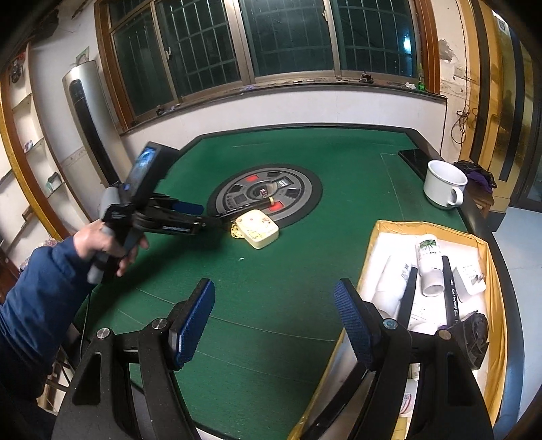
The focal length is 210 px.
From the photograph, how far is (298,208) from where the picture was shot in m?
0.354

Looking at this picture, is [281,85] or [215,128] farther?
[215,128]

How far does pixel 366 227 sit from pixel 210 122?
1.453m

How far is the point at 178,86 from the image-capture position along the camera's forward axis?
1.328 m

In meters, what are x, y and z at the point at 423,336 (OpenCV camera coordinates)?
(0.066, 0.047, 0.064)

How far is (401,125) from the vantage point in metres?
1.078

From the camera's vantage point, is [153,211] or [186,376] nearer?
[186,376]

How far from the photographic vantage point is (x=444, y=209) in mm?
284

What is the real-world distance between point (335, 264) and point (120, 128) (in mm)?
2180

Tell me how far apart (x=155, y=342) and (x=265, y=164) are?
48.1 centimetres

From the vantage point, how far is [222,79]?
1.279 meters

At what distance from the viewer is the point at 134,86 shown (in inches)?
50.68

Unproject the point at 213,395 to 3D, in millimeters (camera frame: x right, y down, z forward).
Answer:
(-61, 177, 164)

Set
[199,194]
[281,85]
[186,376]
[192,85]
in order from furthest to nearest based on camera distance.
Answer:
1. [192,85]
2. [281,85]
3. [199,194]
4. [186,376]

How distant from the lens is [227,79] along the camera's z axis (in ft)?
4.190

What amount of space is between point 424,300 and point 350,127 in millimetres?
622

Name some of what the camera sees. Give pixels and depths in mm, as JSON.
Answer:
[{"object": "marker", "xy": [247, 208], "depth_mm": 356}]

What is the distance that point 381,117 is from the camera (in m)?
1.090
